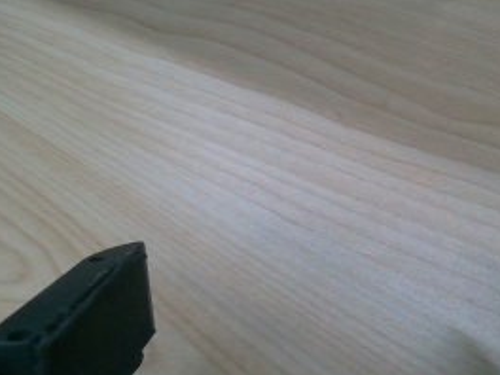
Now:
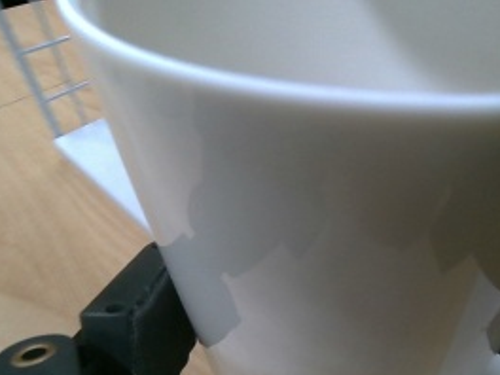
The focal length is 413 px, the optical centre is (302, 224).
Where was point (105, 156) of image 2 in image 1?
out of view
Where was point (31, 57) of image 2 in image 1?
out of view
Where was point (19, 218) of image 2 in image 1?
out of view
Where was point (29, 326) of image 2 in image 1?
out of view
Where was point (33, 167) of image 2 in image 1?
out of view
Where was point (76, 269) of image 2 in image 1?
out of view
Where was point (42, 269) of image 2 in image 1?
out of view
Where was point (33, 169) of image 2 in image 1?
out of view
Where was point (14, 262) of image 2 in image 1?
out of view
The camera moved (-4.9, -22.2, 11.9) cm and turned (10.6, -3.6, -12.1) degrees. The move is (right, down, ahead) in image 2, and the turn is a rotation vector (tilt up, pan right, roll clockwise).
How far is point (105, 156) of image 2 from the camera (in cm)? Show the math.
In image 1: out of view, so can't triangulate
Depth by eye ≈ 22.1 cm
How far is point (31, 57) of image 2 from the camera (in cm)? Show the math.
In image 1: out of view, so can't triangulate
Depth by eye ≈ 31.7 cm
